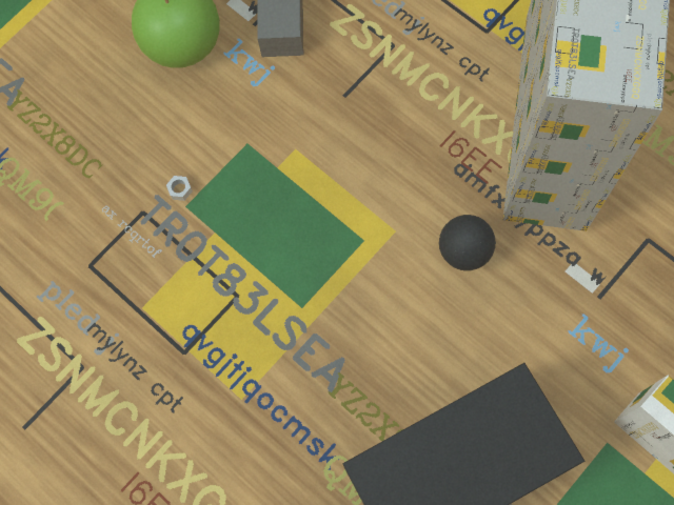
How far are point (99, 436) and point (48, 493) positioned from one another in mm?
51

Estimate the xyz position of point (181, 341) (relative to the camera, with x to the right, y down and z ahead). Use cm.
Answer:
(-11.1, 6.4, 69.6)

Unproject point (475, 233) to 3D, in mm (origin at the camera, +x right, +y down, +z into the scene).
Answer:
(95, -13, 669)

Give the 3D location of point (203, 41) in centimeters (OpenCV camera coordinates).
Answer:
(-9.9, -15.7, 72.2)

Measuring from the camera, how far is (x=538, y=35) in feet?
2.041

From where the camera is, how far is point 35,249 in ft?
2.369

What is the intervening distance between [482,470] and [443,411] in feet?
0.140

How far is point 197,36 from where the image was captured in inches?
28.20

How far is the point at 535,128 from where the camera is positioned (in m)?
0.558

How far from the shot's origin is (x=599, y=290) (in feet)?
2.274

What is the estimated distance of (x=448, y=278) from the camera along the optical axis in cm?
70.1

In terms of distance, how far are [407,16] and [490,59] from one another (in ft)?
0.244

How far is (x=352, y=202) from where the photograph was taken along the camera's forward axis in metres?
0.722

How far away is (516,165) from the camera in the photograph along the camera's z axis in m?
0.654

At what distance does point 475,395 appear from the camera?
0.613 m

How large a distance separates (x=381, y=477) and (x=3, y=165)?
37.7 cm

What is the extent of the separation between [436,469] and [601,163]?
0.213m

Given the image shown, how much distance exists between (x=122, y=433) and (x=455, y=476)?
23.7 centimetres
